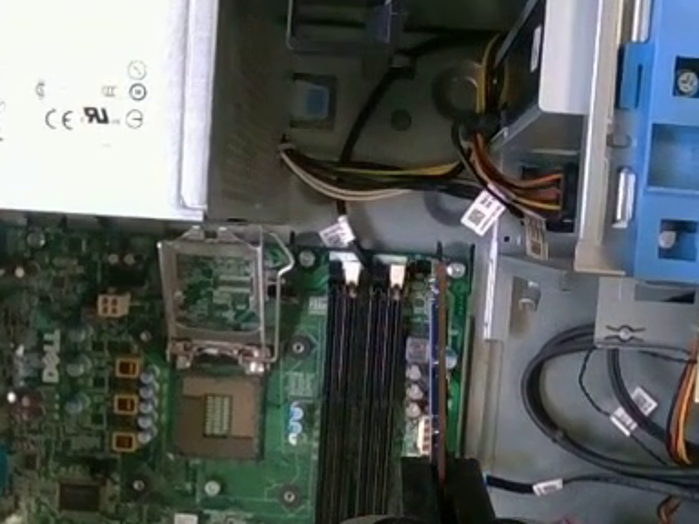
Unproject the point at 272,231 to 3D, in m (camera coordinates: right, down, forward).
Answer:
(-0.038, -0.015, 0.360)

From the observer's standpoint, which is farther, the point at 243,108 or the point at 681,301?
the point at 681,301

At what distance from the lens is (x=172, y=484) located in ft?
1.178

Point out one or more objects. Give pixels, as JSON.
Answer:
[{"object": "ram", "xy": [425, 370]}]

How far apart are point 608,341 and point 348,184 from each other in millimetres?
139

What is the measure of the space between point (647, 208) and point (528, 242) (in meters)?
0.119

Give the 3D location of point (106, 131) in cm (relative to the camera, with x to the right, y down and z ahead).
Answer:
(-6.9, -3.7, 20.8)

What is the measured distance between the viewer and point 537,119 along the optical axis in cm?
21.3

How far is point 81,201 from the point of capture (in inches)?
8.26

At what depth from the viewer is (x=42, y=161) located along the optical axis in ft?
0.688

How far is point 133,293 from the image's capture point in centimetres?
35.6

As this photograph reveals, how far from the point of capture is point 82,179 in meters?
0.209

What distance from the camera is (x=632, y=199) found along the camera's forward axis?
0.194 metres

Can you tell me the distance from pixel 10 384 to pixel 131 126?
0.211 m

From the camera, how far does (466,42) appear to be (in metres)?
0.350

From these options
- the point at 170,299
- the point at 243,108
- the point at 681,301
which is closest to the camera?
the point at 243,108

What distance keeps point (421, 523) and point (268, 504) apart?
0.250 metres
